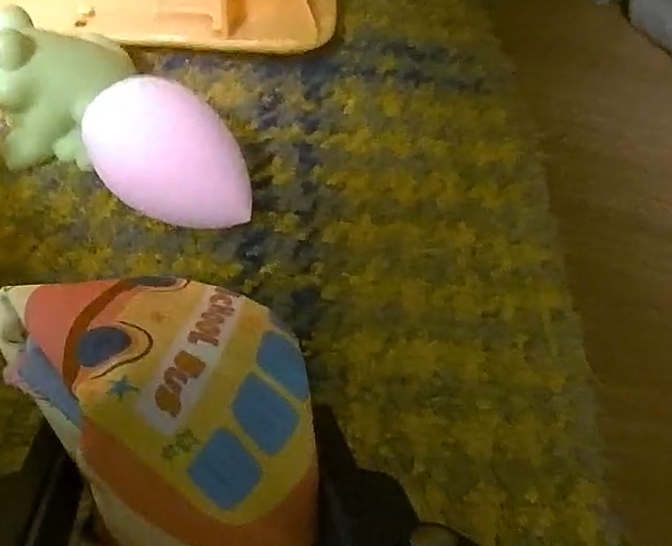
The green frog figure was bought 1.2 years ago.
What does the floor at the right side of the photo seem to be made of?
Wood or wood-look flooring
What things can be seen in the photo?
A green frog figure, a pink teardrop-shaped sponge, a school bus printed fabric item, part of an orange-yellow plastic object, a patterned rug, a brown floor and dark gripper parts.
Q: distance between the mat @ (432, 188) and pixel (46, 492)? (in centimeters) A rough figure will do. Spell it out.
Fifteen centimetres.
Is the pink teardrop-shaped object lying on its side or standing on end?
Lying on its side
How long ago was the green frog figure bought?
1.2 years ago
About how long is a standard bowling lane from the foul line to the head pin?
About 18 metres (60 feet)
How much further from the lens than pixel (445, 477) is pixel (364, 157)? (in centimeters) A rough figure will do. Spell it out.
Six centimetres.
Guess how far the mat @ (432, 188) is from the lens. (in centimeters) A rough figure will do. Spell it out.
Twenty centimetres.
